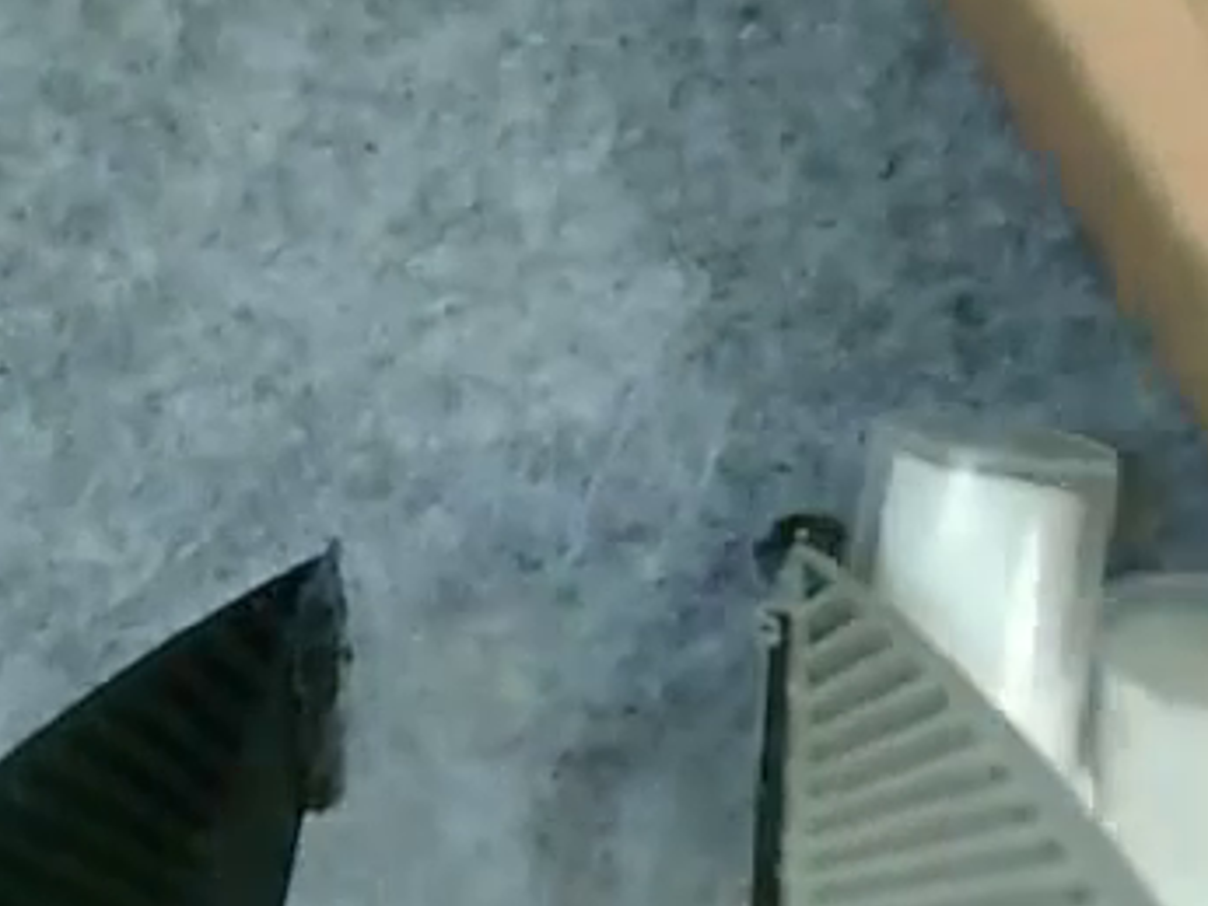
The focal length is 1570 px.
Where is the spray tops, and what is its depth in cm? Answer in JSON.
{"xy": [985, 550], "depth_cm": 11.1}
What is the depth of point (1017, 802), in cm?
9.6
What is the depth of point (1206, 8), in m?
0.11
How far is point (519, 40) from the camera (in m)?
0.12
